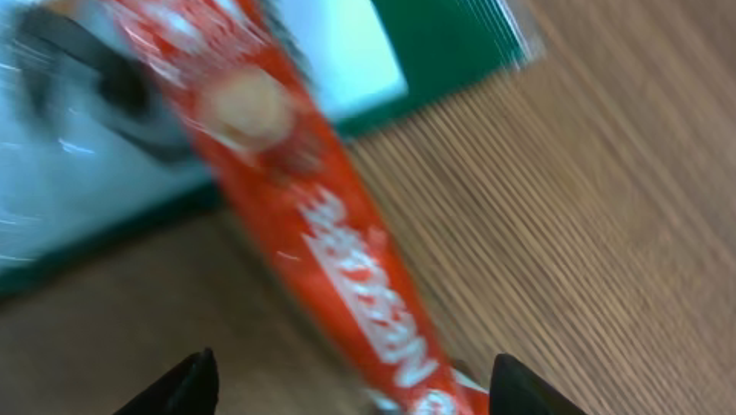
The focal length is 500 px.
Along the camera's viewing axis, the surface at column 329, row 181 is 11.4 centimeters out.
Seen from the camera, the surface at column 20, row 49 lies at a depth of 10.6 centimeters.
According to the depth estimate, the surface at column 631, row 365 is 14.4 centimeters from the camera.
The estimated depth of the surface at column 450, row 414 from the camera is 11.8 centimeters.
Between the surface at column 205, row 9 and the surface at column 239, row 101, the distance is 2.3 centimeters.
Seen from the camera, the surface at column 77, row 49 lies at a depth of 10.8 centimeters.
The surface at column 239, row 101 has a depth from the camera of 10.9 centimeters.
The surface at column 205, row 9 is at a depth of 11.0 centimeters.
